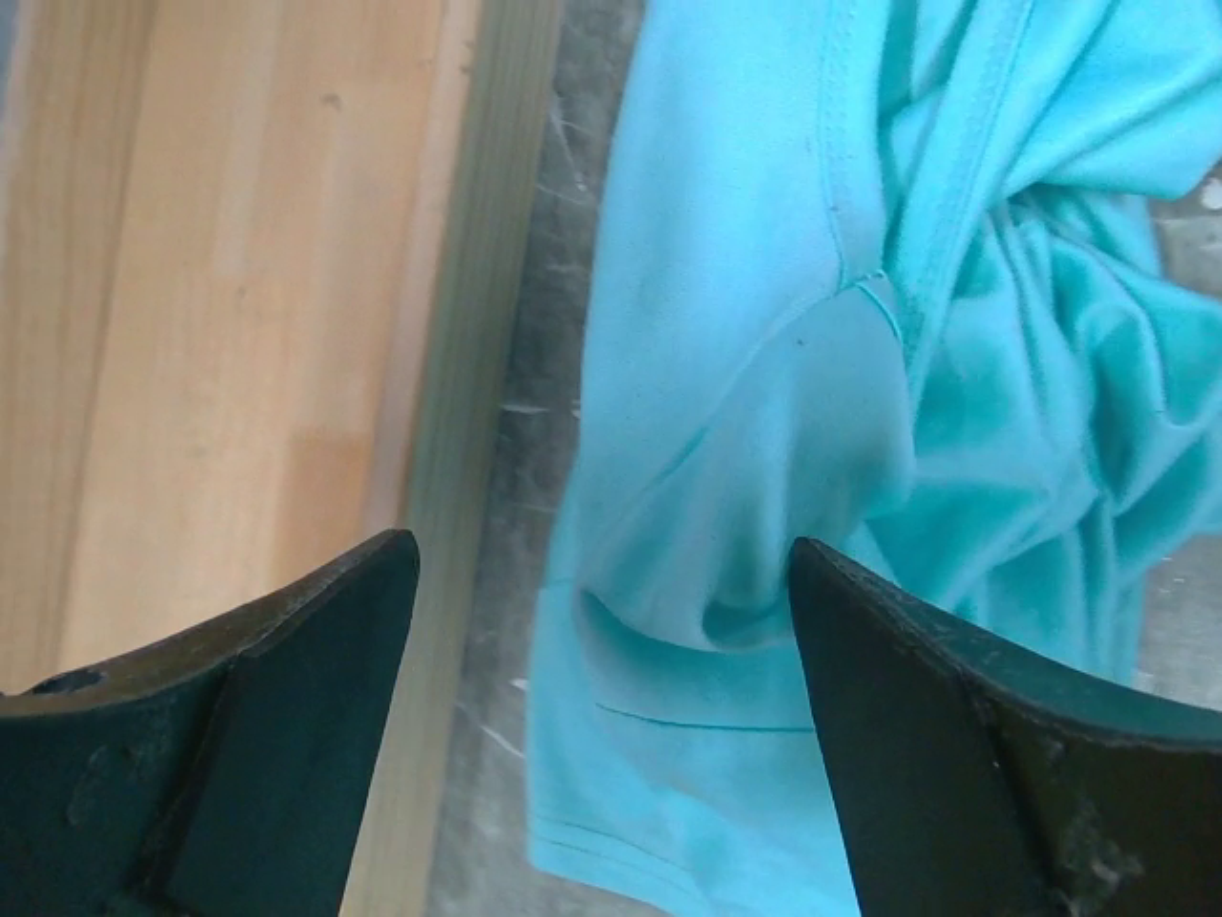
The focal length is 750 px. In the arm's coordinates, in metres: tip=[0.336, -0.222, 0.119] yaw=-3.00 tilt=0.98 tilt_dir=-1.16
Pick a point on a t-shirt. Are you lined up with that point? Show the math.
T-shirt: pixel (764, 419)
Spot straight below the gripper: (648, 552)
Gap right in the picture: about 0.027 m
Gap up in the picture: about 0.028 m
Picture right, in the arm's axes = (cos(yaw), sin(yaw)) = (cos(-3.00), sin(-3.00)) = (-0.990, -0.141)
Picture up, in the arm's axes = (-sin(yaw), cos(yaw)) = (0.141, -0.990)
Move = gap right * picture right + gap up * picture up = 0.027 * (-0.990, -0.141) + 0.028 * (0.141, -0.990) = (-0.023, -0.032) m
New position = tip + move = (0.336, -0.222) + (-0.023, -0.032) = (0.313, -0.254) m
Length of the move = sqrt((-0.023)^2 + (-0.032)^2) = 0.039 m
Lined up (within 0.02 m)? 0.039 >= 0.02, so no
